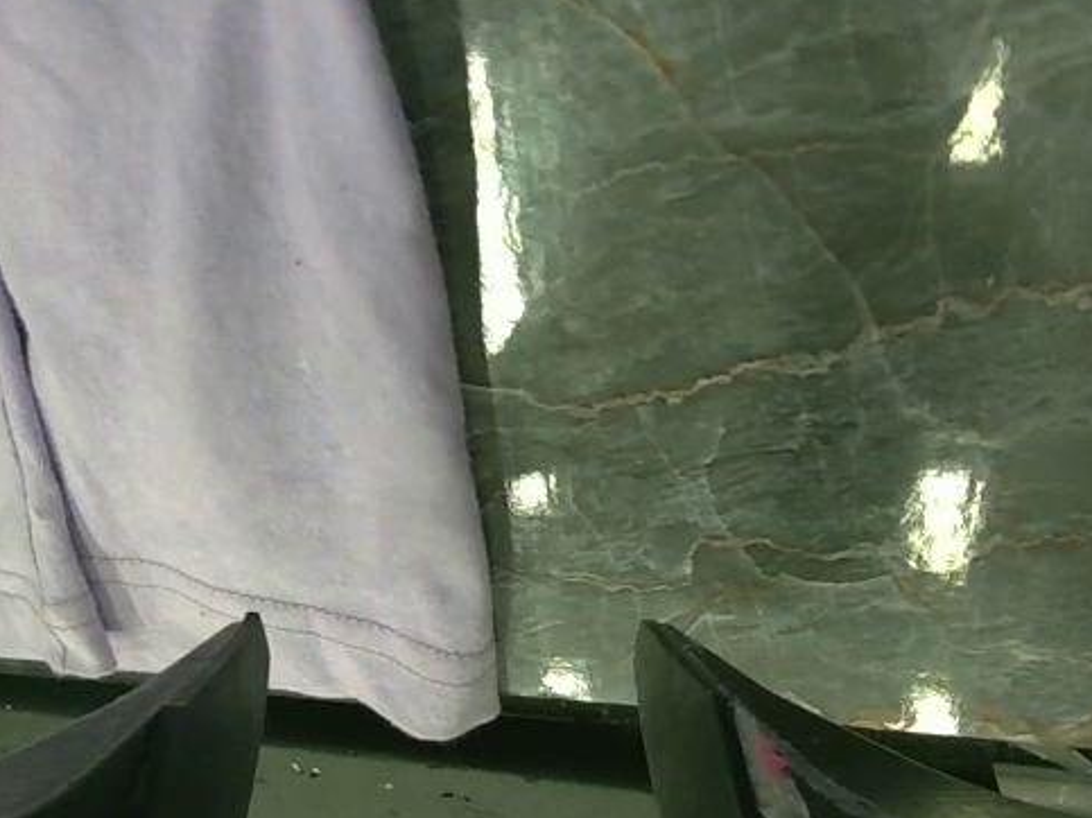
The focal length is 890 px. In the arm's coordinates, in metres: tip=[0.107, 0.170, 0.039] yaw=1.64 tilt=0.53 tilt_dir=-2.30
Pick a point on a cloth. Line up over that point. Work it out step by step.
Cloth: at (211, 430)
Spot straight below the gripper: (499, 569)
Offset right in the image: about -0.059 m
Offset up in the image: about 0.021 m
Image right, in the arm's axes = (cos(yaw), sin(yaw)) = (cos(1.64), sin(1.64)) = (-0.069, 0.998)
Image up, in the arm's axes = (-sin(yaw), cos(yaw)) = (-0.998, -0.069)
Move = offset right * image right + offset up * image up = -0.059 * (-0.069, 0.998) + 0.021 * (-0.998, -0.069) = (-0.017, -0.060) m
Goal = tip + move = (0.107, 0.170) + (-0.017, -0.060) = (0.090, 0.110) m
Distance to move = sqrt((-0.017)^2 + (-0.060)^2) = 0.062 m
Lined up already (within 0.02 m)? 0.062 >= 0.02, so no
